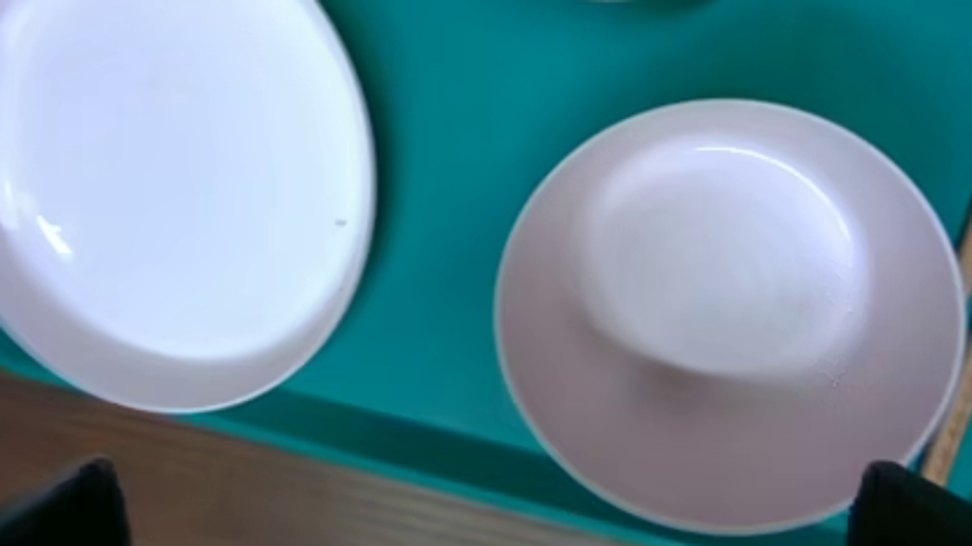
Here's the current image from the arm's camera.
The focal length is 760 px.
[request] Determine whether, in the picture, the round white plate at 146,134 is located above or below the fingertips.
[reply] above
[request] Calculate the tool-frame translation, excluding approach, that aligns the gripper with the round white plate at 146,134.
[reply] left: 0.135 m; down: 0.021 m
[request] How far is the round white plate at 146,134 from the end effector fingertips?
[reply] 0.253 m
